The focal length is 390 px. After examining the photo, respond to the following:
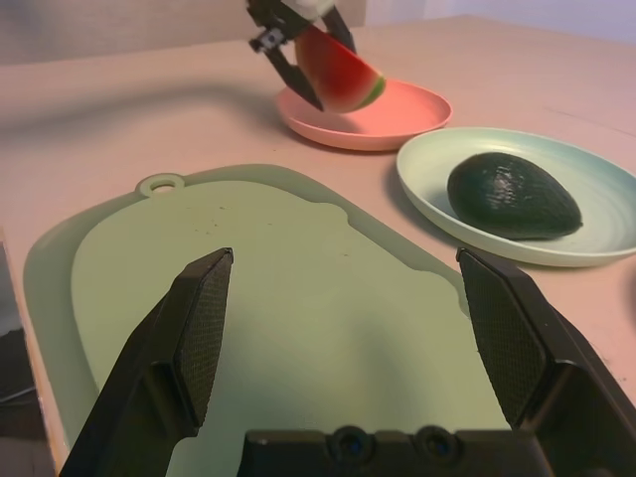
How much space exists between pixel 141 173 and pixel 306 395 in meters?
0.240

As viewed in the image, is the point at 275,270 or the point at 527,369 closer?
the point at 527,369

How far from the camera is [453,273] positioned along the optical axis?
0.253m

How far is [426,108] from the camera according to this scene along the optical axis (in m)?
0.442

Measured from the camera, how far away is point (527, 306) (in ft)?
0.296

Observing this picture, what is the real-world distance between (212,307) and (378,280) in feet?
0.513

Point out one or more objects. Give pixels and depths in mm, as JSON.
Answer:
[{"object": "wedge", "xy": [343, 73], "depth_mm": 354}]

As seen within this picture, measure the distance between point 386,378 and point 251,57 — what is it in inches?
22.84

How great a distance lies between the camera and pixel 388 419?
179 mm

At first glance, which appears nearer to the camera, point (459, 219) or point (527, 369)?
point (527, 369)

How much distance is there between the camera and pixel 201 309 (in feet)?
0.319

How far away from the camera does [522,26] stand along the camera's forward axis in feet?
2.793

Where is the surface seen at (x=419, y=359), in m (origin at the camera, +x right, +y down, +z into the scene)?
(0.056, 0.063, 0.204)

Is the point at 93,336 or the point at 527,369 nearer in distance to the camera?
the point at 527,369

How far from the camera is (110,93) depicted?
1.548 ft

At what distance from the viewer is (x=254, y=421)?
175 millimetres

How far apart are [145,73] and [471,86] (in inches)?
17.74

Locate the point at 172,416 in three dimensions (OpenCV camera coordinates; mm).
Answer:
(-31, 39, 85)
